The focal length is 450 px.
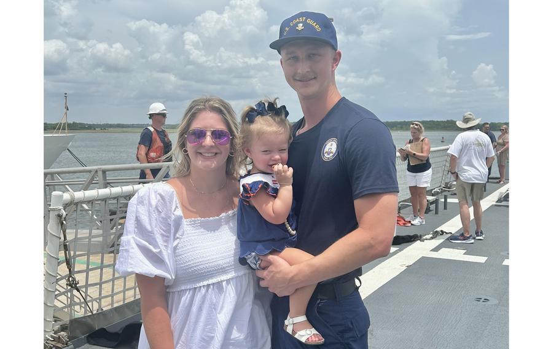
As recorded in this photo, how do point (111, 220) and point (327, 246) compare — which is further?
point (111, 220)

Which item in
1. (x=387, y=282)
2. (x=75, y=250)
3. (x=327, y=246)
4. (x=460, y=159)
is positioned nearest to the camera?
(x=327, y=246)

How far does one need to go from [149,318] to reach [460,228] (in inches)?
273

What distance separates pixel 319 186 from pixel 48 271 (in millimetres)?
2170

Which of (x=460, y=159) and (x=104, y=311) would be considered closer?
(x=104, y=311)

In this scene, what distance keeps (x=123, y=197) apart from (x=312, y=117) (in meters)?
2.15

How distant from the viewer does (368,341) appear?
3.53 meters

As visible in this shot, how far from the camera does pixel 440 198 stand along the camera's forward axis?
11.1 metres

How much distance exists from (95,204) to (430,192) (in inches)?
380

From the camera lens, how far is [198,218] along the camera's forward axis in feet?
5.65

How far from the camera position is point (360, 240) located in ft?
4.97

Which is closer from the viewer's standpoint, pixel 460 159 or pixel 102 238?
pixel 102 238

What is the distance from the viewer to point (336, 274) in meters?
1.55

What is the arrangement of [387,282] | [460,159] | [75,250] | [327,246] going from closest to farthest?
[327,246], [75,250], [387,282], [460,159]

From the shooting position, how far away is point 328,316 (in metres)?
1.72

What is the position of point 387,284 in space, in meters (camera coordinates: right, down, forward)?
(1.16, 1.18, 4.86)

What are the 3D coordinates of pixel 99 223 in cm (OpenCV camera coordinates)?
(-133, 36, 332)

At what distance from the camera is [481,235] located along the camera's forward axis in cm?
684

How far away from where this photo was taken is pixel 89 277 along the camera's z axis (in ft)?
11.5

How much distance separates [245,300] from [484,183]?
584 centimetres

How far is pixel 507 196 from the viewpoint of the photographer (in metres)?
10.1

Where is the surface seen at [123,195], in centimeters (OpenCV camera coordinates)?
(-115, 15, 332)

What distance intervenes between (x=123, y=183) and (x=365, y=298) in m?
4.45
